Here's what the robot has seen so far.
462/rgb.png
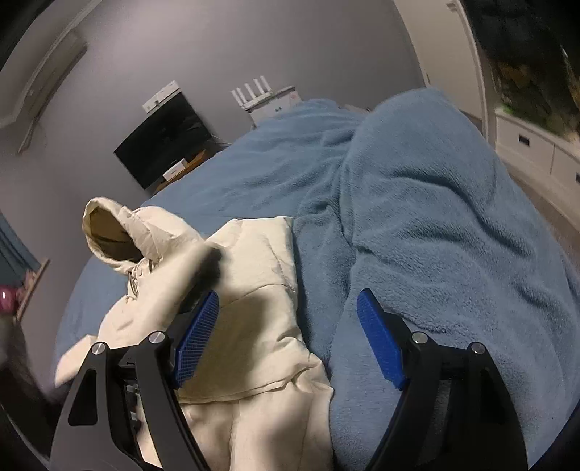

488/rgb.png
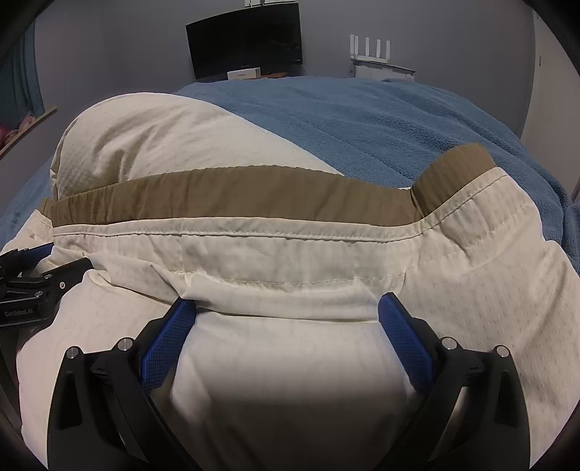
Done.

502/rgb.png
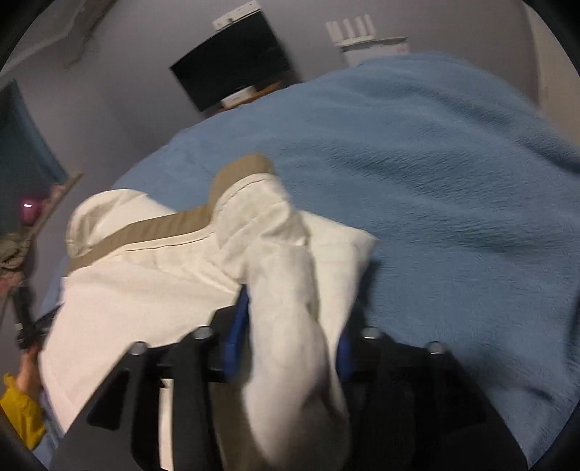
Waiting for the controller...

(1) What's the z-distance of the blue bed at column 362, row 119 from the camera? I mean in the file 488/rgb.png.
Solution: The z-distance from the camera to the blue bed at column 362, row 119 is 258 millimeters.
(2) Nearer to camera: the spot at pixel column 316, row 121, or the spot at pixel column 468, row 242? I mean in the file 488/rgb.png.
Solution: The spot at pixel column 316, row 121 and the spot at pixel column 468, row 242 differ in depth, and the closer of them is the spot at pixel column 468, row 242.
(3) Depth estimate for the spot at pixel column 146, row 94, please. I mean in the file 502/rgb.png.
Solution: The picture puts the spot at pixel column 146, row 94 at a depth of 1220 millimeters.
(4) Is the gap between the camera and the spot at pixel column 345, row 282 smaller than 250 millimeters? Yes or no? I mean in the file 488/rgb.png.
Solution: yes
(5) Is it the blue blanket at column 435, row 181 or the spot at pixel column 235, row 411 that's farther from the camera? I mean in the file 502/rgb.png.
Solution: Between the blue blanket at column 435, row 181 and the spot at pixel column 235, row 411, the object deeper in the scene is the blue blanket at column 435, row 181.
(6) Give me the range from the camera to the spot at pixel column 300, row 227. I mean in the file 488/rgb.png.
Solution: Relative to the camera, the spot at pixel column 300, row 227 sits at a depth of 118 millimeters.
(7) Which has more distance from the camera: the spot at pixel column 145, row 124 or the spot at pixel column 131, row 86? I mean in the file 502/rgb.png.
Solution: Comparing how far the spot at pixel column 131, row 86 and the spot at pixel column 145, row 124 are from the camera, the farther is the spot at pixel column 145, row 124.
